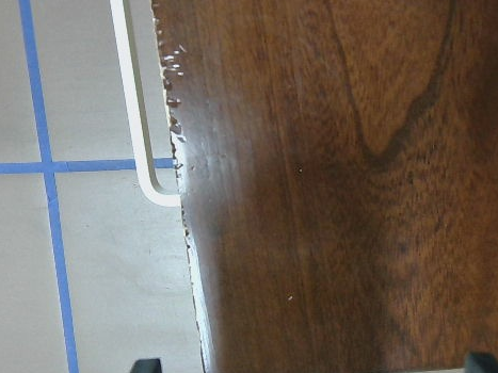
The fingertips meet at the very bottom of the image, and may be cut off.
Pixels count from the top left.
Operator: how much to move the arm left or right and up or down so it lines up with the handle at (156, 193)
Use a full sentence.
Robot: Lining up the fingers on the handle at (156, 193) means moving them 8.4 cm to the left and 3.9 cm up.
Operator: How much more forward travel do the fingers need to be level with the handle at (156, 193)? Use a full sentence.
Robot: The gripper's remaining advance to be level with the handle at (156, 193) is 14.6 cm.
